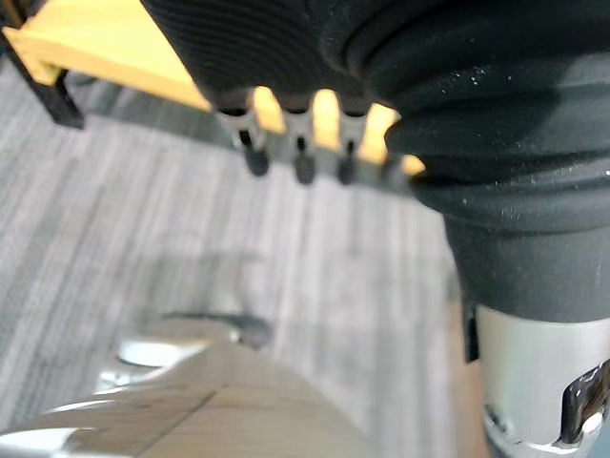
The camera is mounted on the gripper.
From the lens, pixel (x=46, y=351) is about 41 cm away.
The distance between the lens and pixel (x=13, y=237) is 44 cm.
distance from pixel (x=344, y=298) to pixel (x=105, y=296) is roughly 41 cm
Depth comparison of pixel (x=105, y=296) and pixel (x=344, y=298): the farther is pixel (x=344, y=298).
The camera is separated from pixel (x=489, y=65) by 7 cm.
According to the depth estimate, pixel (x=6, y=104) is 49 cm from the camera.
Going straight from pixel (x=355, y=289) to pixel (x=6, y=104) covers 71 cm.
